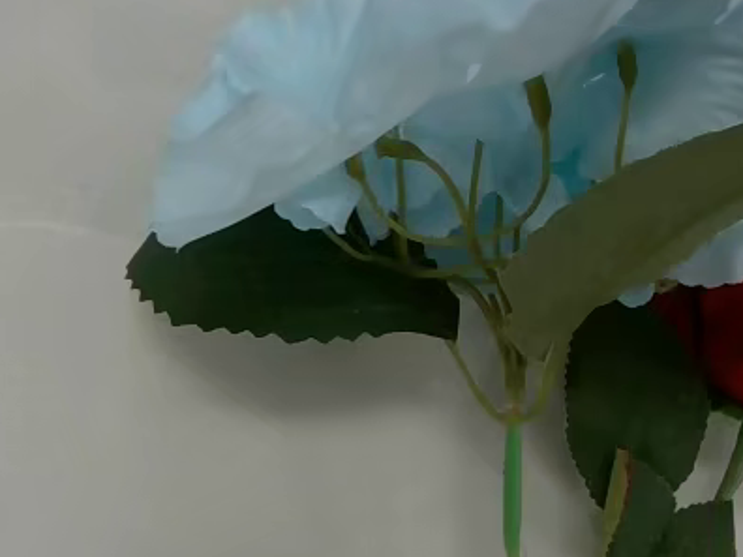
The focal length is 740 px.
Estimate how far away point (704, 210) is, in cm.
12.1
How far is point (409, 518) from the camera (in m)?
0.219
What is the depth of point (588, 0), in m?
0.110
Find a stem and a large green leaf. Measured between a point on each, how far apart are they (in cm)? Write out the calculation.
Stem: at (513, 436), depth ≈ 22.5 cm
Large green leaf: at (263, 272), depth ≈ 16.3 cm
Gap across the image ≈ 7.9 cm
Depth gap = 22.5 − 16.3 = 6.2 cm
Straight-line distance = √(gap across the image² + depth gap²) = √(7.9² + 6.2²) = 10.0 cm
